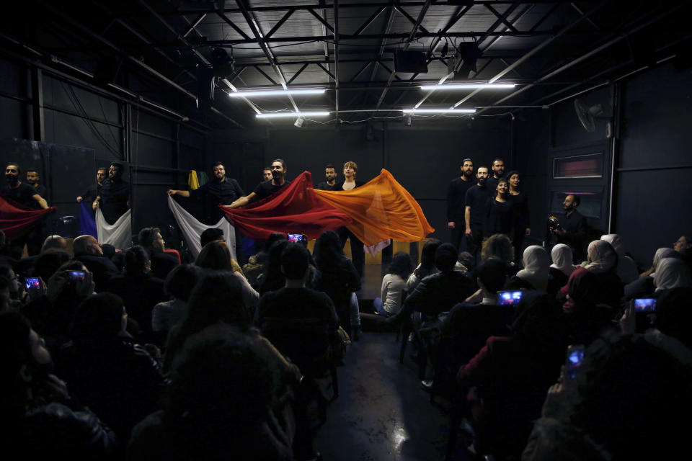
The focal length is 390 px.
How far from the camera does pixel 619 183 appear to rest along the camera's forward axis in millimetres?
6246

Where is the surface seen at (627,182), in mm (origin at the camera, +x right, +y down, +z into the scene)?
(4405, -750, 6066)

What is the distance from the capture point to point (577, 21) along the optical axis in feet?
14.8

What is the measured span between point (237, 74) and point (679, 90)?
7.06 m

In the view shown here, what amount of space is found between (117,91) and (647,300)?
7123mm

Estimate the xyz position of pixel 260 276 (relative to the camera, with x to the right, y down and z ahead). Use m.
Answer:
(-0.69, 0.38, 3.14)

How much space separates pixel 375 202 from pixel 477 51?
8.66 ft

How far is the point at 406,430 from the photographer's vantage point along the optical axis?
2.40 meters

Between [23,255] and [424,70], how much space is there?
5488 millimetres

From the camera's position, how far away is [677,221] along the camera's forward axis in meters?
5.05

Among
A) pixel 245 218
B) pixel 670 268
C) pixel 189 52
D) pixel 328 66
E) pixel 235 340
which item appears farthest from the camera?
pixel 328 66

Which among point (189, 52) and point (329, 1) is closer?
point (329, 1)

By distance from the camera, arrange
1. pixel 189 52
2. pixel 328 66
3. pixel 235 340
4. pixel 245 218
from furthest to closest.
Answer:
pixel 328 66 > pixel 189 52 > pixel 245 218 > pixel 235 340

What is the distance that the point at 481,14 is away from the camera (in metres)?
5.64

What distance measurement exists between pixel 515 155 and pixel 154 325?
33.7ft

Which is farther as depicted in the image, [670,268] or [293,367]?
[670,268]

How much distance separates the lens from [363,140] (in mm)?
10953

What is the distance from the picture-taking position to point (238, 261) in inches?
216

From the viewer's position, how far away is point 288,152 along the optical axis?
435 inches

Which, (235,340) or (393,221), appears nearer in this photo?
(235,340)

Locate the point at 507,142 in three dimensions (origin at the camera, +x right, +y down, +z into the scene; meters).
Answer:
(4.44, -2.40, 10.62)

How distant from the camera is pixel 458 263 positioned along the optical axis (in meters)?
3.57

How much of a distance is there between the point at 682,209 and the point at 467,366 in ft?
16.4
